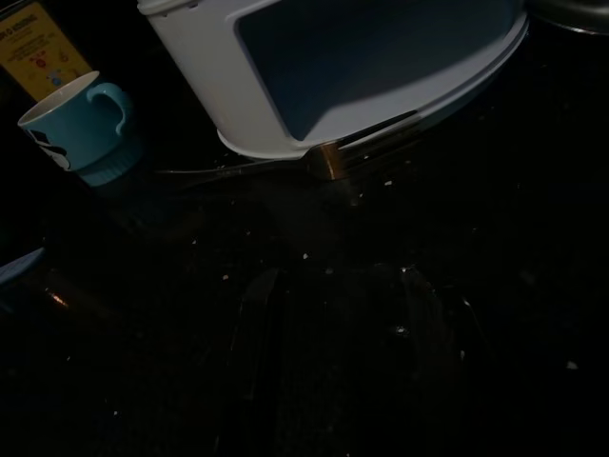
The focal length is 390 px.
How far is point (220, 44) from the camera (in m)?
0.201
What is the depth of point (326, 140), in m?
0.232
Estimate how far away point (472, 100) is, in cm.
22.2
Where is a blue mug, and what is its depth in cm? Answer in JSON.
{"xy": [81, 125], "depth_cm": 32.7}
